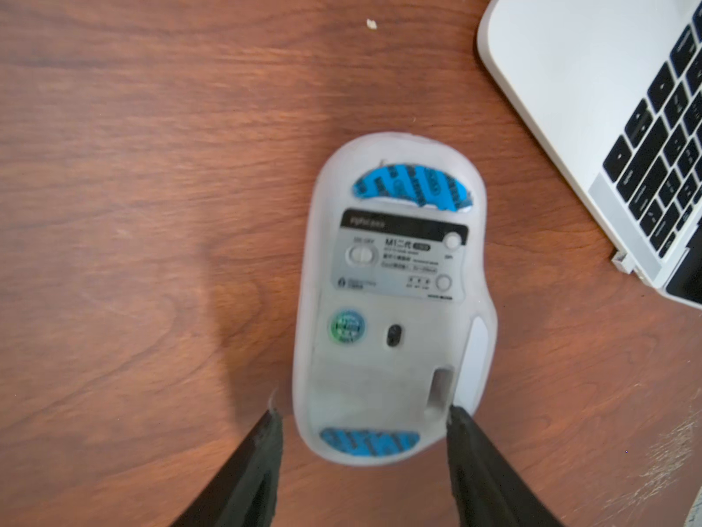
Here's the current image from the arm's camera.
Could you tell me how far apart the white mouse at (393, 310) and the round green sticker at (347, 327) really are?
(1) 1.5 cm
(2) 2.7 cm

(1)

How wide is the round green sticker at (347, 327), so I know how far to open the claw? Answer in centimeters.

1.1 cm

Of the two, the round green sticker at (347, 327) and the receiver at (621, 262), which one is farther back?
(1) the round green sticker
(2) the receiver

(2)

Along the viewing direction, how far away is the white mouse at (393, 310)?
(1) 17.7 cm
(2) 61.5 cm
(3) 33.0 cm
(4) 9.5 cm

(4)

